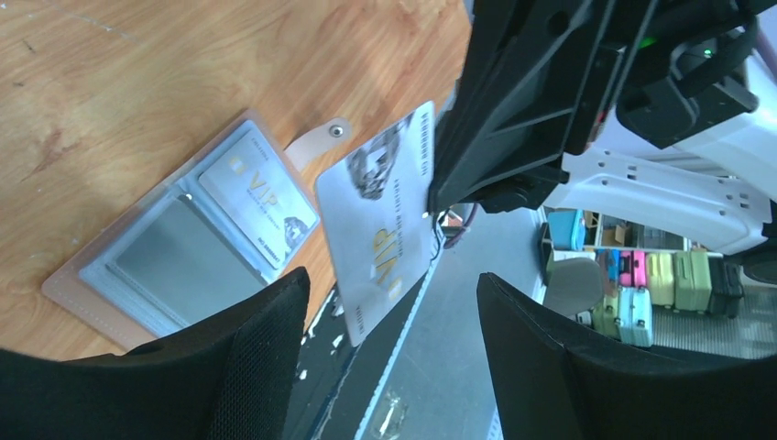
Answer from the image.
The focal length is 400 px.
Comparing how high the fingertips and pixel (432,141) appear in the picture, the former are lower.
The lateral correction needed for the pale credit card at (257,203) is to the left.
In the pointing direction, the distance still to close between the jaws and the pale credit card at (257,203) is 10 cm.
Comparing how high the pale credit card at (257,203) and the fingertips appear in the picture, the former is higher.
